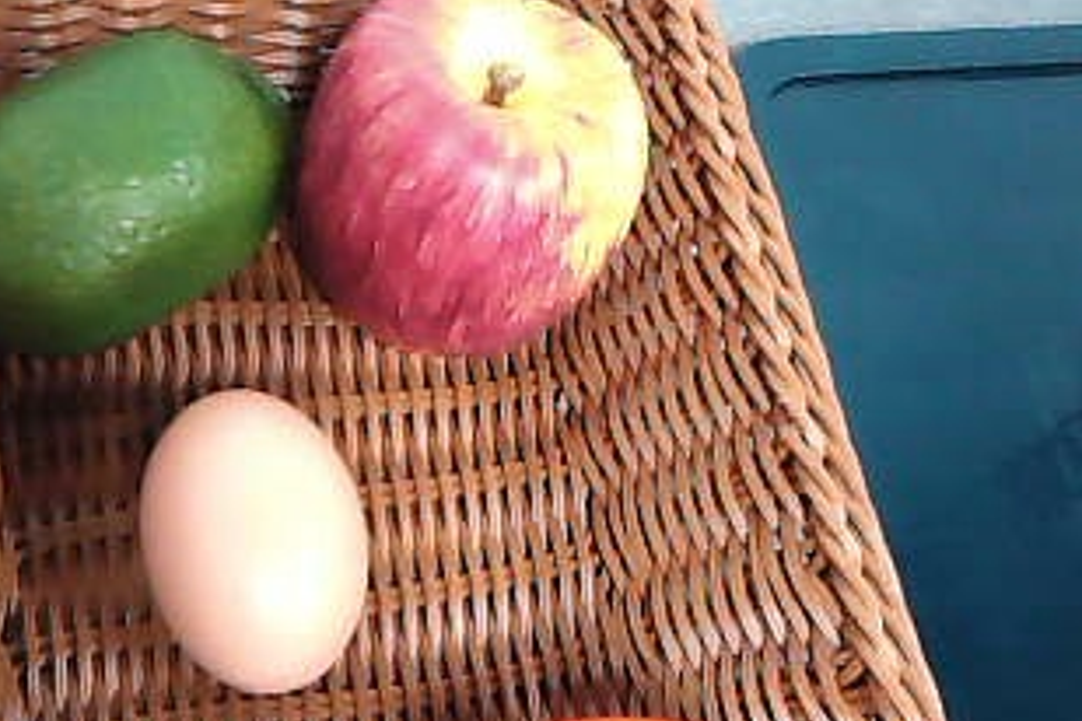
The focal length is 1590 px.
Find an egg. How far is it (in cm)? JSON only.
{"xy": [250, 505], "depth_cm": 29.8}
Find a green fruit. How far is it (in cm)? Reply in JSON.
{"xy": [117, 183], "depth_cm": 30.1}
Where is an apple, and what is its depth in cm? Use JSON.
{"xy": [477, 141], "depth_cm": 30.1}
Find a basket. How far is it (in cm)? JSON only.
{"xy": [625, 523], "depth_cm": 34.7}
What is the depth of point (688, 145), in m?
0.341
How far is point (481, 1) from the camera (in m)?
0.322
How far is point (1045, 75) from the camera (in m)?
0.443
